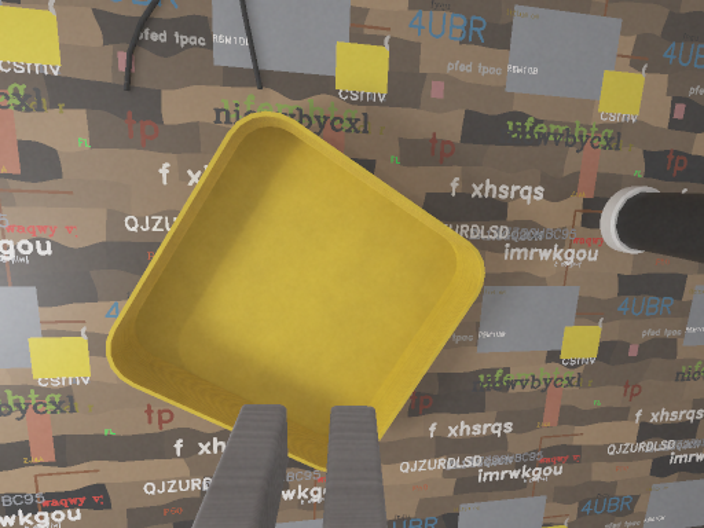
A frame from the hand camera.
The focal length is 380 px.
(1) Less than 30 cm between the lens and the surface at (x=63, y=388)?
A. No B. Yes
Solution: A
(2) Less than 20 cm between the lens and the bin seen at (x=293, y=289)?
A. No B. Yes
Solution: A
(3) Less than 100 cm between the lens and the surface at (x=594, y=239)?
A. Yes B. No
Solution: A
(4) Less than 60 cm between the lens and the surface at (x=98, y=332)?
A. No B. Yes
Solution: B
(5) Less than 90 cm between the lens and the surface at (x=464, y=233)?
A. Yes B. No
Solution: A
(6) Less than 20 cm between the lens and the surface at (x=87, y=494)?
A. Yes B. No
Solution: B
